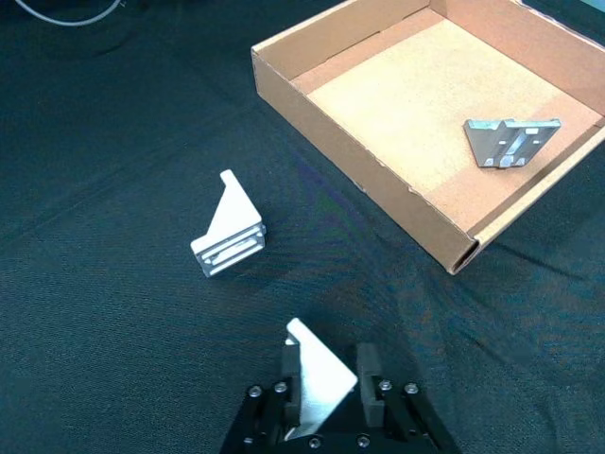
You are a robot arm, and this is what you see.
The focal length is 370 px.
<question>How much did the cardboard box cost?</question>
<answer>Can't tell from the photo.</answer>
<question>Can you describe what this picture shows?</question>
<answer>A black gripper is at a silver metal bracket on a dark cloth, with a similar bracket lying nearby and another inside an open cardboard box.</answer>
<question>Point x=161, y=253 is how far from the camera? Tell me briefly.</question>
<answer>I'd estimate 22.6 centimeters.</answer>
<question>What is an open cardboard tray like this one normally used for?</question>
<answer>It is normally used for holding, sorting or carrying items.</answer>
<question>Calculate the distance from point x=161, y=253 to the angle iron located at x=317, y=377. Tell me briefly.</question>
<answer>About 12.7 centimeters, straight-line.</answer>
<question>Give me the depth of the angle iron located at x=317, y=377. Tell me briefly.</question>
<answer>Somewhere near 15.1 centimeters.</answer>
